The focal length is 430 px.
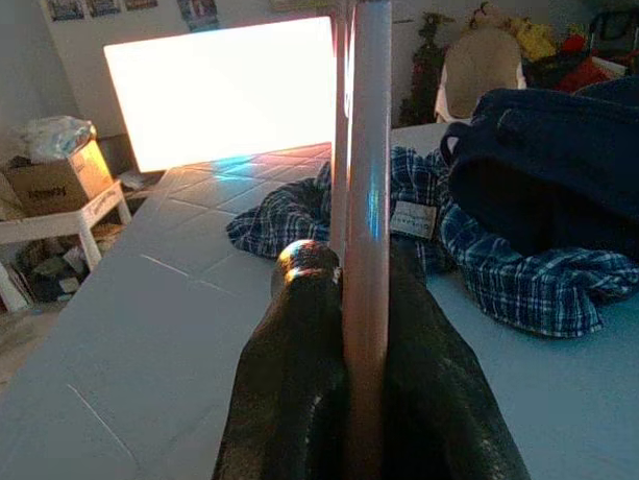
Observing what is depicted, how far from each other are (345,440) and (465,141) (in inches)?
9.64

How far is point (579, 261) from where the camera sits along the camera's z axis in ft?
0.752

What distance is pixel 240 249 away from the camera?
37.8 cm

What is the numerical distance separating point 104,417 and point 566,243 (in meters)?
0.272

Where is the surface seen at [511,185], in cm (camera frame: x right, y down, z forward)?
(11.8, -3.4, 26.1)

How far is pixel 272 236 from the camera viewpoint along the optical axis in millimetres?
365

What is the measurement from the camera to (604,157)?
225 mm

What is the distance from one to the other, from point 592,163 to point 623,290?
0.071m

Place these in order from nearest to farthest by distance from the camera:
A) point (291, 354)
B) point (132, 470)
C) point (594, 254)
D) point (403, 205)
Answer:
1. point (291, 354)
2. point (132, 470)
3. point (594, 254)
4. point (403, 205)

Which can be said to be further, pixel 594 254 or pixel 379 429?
pixel 594 254

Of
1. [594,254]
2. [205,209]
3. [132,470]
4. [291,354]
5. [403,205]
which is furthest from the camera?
[205,209]

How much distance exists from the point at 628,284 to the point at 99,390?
0.985ft

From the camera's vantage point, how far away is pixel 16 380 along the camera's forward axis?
0.260 meters

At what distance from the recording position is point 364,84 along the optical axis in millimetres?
73

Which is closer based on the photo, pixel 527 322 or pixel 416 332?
pixel 416 332

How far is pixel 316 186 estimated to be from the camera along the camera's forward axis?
0.428 m

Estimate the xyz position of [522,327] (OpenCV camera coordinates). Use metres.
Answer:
(0.113, 0.048, 0.234)

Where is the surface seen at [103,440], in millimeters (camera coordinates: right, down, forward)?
(-107, 99, 208)

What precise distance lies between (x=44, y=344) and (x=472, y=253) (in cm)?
29.8

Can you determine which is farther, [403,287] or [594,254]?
[594,254]

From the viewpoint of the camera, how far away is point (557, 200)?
0.805 ft

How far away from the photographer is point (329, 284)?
0.071 meters
